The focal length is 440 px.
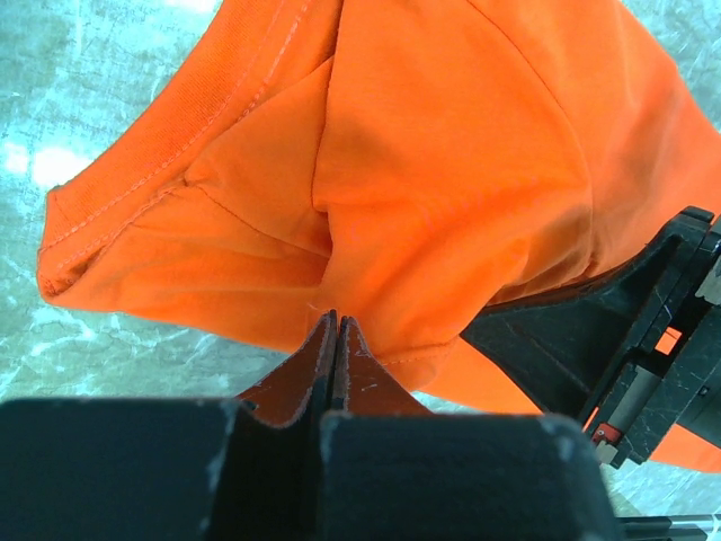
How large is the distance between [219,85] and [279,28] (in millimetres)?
31

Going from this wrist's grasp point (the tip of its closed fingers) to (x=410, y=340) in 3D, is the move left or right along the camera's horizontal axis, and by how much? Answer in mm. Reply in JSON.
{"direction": "right", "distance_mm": 27}

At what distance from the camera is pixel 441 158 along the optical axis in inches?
7.31

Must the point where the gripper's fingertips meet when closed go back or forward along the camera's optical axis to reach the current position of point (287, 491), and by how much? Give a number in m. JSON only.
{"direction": "back", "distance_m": 0.092}

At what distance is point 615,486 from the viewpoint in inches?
16.19

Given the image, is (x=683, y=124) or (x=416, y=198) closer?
(x=416, y=198)

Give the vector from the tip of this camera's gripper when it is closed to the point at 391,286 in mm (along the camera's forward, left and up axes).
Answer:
(29, -19, 12)

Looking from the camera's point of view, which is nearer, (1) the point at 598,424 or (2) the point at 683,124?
(1) the point at 598,424

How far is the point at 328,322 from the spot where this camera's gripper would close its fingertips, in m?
0.014

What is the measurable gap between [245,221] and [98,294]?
0.063 m

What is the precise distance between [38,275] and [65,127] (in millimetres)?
56

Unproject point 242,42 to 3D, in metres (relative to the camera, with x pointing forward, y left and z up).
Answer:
(0.161, 0.043, 0.085)

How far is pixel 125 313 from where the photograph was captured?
0.189 meters

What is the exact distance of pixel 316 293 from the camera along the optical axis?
0.190 metres

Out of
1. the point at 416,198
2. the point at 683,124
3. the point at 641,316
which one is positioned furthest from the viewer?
the point at 683,124

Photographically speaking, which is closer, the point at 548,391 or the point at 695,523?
the point at 548,391

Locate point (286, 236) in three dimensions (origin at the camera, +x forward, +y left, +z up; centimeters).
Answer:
(18.0, 2.9, 1.5)

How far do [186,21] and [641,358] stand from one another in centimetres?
20.2

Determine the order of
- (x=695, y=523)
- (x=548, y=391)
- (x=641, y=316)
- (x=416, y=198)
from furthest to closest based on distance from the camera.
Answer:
(x=695, y=523), (x=548, y=391), (x=416, y=198), (x=641, y=316)

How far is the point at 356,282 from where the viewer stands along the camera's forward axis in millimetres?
177

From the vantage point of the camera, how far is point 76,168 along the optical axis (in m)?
0.160

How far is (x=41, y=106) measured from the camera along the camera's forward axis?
0.149 m

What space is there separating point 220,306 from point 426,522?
0.571 ft

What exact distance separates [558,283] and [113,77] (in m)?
0.222

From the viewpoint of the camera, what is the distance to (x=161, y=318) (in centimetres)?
18.4

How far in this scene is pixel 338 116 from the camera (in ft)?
0.551

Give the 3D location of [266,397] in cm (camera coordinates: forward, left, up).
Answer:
(8.1, 1.7, -2.3)
